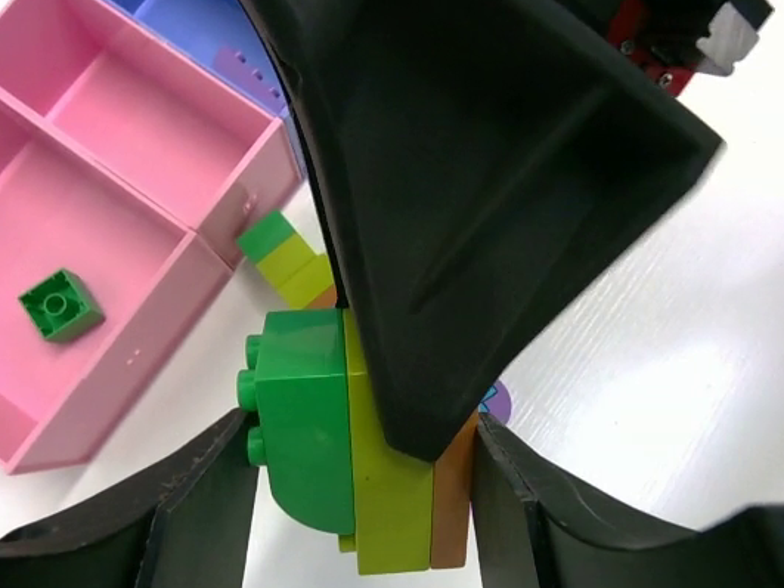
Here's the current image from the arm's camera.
Q: From the camera's view, would pushing the green brick at (293, 383) on its right side make it slide toward the orange brick at (454, 467)?
A: No.
Q: From the camera's angle, does the orange brick at (454, 467) head right if it's pushed away from the green brick at (293, 383)?
A: Yes.
